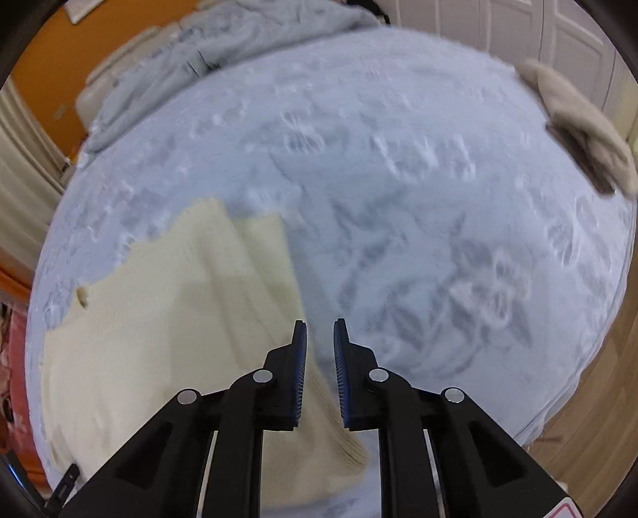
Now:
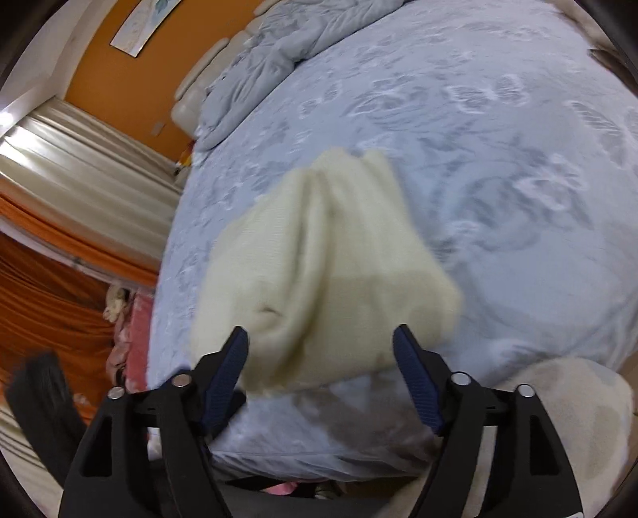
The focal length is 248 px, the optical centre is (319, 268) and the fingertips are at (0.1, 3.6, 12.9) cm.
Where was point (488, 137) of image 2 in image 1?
[422, 217]
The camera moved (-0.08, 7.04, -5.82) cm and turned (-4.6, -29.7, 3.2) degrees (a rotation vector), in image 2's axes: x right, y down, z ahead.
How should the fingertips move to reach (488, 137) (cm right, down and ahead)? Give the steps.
Match in image 1: (422, 217)
Lens distortion: too large to triangulate
Depth by eye ≈ 18.3 cm
Right of the camera ≈ 17.2 cm
Down from the camera ≈ -13.4 cm
From the fingertips = (right, down, depth) − fingertips = (17.2, -13.4, 18.3) − (0.1, 3.6, 12.9) = (17.1, -17.0, 5.4) cm
Is that point where the fingertips would close? no
